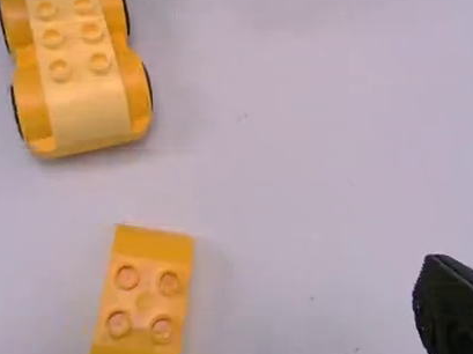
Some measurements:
[request] Which border of the frame, right or left, lies nearest the dark wheel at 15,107?
[reply] left
[request] Do you disagree or agree: the gripper isn't to the right of the dark wheel in the wrist camera image.
[reply] disagree
[request] Because of the studded yellow block at 135,349, which side of the frame is the risky lane, right or left?
[reply] left
[request] If this photo were flipped horizontally, which side would the studded yellow block at 135,349 be on, right or left?
[reply] right
